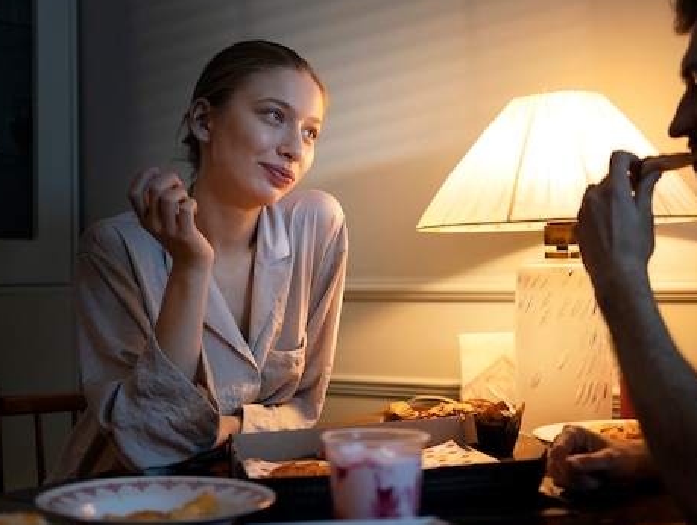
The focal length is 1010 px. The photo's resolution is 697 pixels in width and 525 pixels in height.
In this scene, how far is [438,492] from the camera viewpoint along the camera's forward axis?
43.3 inches

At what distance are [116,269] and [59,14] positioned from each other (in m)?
1.45

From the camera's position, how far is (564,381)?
1.69 m

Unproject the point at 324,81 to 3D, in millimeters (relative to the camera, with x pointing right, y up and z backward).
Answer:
(-58, 431, -2390)

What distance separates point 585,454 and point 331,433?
1.44 ft

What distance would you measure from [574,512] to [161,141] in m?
1.87

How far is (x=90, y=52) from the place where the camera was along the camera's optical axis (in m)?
2.89

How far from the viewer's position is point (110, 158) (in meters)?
2.85

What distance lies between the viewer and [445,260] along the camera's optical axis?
2219 mm

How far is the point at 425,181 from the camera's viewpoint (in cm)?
225

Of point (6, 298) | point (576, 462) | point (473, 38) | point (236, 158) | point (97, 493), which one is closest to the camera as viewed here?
point (97, 493)

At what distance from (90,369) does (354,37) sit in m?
1.11

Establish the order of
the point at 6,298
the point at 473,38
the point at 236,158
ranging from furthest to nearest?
1. the point at 6,298
2. the point at 473,38
3. the point at 236,158

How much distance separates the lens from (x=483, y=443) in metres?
1.35

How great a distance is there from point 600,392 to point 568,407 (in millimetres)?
59

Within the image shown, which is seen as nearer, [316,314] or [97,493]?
[97,493]

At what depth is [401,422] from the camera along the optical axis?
1.30 m

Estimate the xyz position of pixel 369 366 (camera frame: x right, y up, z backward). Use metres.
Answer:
(0.05, -0.24, -2.34)

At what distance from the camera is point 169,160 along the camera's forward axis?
8.91ft

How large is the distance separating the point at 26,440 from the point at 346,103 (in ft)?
4.20

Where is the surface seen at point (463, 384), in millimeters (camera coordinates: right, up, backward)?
(222, -236, -1934)

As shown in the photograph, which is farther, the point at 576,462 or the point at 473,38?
the point at 473,38

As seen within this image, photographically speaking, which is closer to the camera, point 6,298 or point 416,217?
point 416,217
